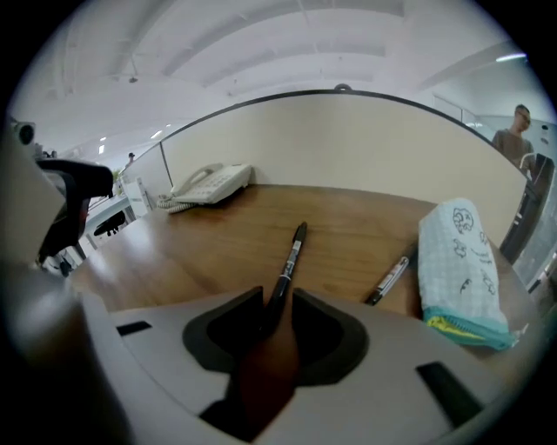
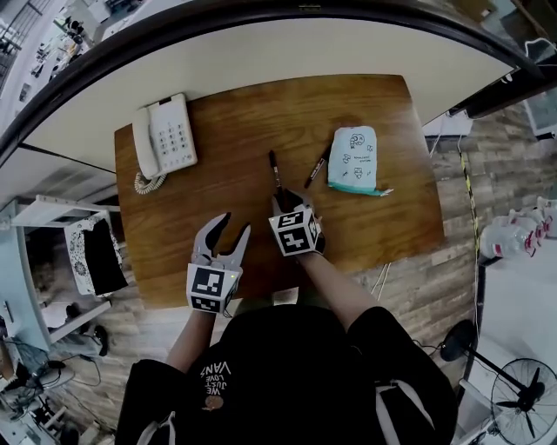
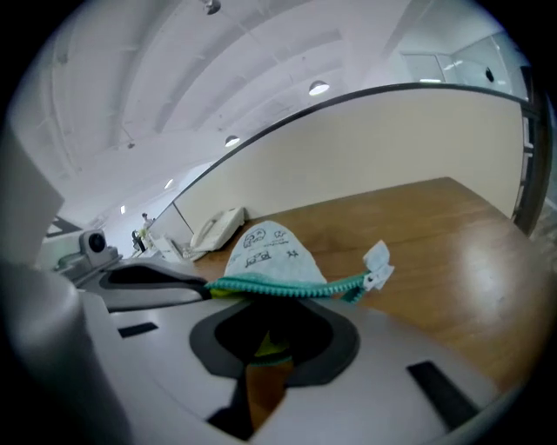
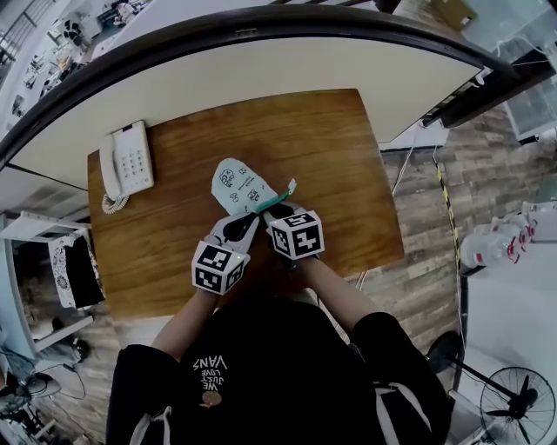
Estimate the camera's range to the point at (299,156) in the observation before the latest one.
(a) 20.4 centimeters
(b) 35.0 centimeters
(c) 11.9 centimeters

b

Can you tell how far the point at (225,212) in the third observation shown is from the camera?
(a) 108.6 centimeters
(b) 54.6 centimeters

b

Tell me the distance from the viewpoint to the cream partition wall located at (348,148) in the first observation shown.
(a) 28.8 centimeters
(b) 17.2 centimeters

a

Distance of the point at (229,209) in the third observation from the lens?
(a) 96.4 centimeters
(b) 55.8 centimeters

b

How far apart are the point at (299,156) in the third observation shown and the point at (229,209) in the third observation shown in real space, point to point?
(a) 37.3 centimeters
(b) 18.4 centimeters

a

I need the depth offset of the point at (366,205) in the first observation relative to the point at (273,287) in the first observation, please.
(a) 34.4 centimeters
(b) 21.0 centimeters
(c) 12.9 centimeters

c

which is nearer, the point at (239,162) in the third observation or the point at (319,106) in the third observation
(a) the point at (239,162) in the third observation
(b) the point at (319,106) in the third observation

b

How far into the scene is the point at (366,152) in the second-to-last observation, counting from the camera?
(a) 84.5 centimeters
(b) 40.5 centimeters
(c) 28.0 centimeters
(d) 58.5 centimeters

c

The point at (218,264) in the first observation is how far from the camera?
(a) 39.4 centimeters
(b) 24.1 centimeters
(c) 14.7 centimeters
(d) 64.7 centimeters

c

